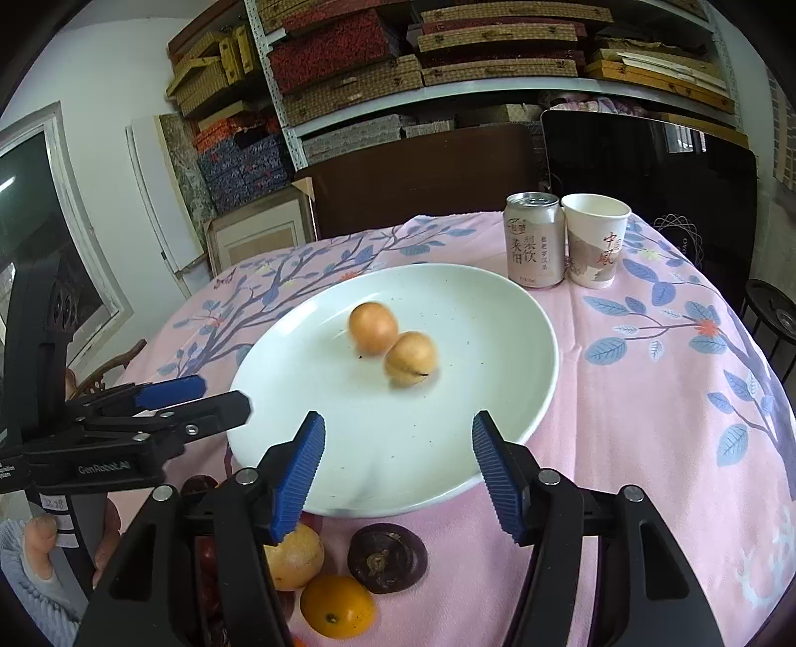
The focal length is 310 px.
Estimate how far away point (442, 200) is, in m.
0.987
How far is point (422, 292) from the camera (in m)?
0.311
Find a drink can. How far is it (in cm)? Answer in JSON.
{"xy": [532, 216], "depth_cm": 25.0}
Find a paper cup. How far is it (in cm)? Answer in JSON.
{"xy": [595, 219], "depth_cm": 21.5}
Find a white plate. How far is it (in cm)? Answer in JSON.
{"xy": [399, 448], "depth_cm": 18.7}
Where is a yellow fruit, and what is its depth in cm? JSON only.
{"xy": [410, 360], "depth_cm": 20.6}
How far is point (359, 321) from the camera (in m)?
0.246
